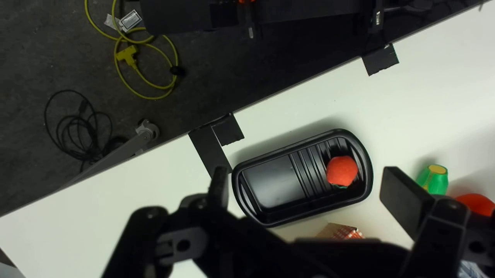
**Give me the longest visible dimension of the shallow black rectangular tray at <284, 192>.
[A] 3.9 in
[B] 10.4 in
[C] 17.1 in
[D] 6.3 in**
B

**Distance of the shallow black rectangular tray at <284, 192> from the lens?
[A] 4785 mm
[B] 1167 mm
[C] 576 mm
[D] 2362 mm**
C

